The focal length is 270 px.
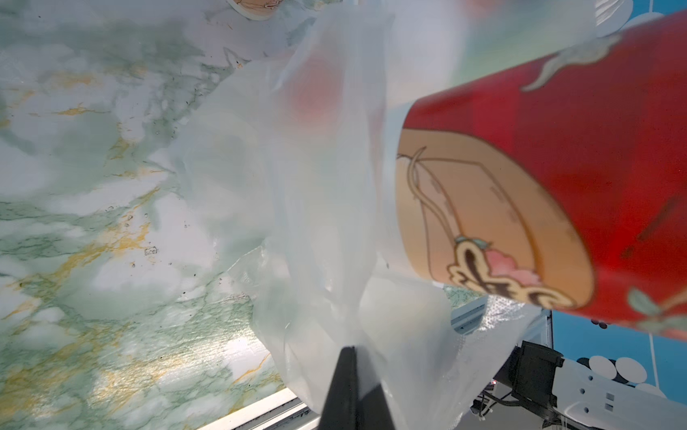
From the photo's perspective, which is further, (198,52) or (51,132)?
(198,52)

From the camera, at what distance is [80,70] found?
21.1cm

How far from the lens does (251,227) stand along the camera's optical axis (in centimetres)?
28.2

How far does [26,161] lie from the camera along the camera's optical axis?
0.197 m

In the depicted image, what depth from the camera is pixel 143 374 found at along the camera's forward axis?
0.237 m

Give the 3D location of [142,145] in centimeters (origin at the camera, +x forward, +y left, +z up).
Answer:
(23.3, 17.0, 5.5)

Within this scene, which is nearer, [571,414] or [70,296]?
[70,296]

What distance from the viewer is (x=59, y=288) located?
0.683 ft

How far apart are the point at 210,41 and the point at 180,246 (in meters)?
0.183

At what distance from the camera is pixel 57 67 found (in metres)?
0.204

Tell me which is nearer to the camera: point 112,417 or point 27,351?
point 27,351

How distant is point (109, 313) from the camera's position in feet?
0.736

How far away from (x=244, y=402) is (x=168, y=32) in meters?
0.337

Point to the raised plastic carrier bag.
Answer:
(327,198)

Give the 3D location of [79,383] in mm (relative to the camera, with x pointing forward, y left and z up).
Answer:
(216, 201, -120)

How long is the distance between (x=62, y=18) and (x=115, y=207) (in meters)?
0.135

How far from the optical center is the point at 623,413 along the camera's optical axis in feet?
0.997

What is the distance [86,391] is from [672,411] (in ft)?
1.834
